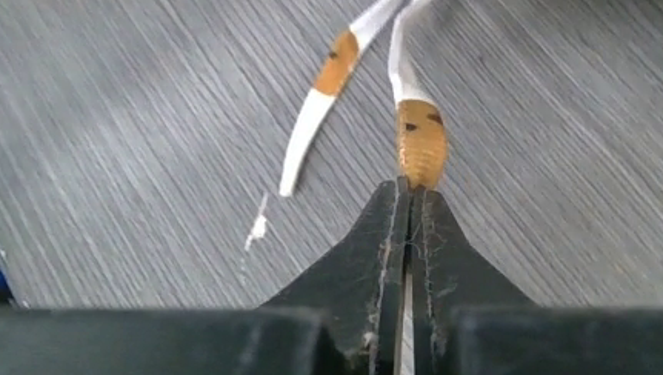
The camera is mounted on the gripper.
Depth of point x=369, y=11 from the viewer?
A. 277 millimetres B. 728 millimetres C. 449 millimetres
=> A. 277 millimetres
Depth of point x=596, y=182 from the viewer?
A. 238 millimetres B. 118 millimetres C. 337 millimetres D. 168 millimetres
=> A. 238 millimetres
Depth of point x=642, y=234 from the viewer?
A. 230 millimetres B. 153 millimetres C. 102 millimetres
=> A. 230 millimetres
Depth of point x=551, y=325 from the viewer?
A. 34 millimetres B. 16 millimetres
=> A. 34 millimetres
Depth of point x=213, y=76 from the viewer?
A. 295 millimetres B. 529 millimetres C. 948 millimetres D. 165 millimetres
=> A. 295 millimetres
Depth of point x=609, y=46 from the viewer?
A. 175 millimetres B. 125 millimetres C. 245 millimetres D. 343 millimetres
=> C. 245 millimetres
